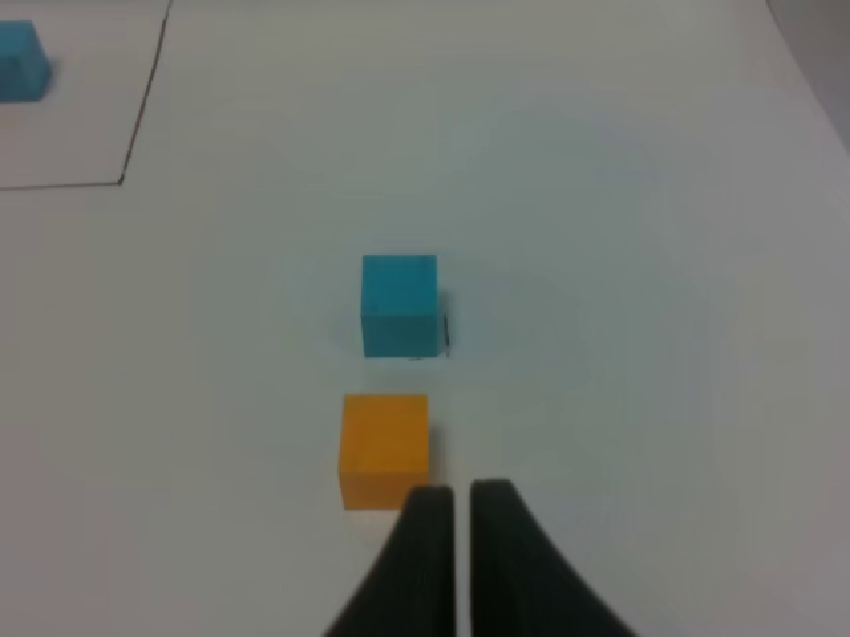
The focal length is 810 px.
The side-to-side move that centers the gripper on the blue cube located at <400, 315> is 0.8 cm left.
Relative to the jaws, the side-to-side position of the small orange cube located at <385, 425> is 1.5 cm left.
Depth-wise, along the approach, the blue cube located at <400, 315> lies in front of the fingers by 28.4 cm.
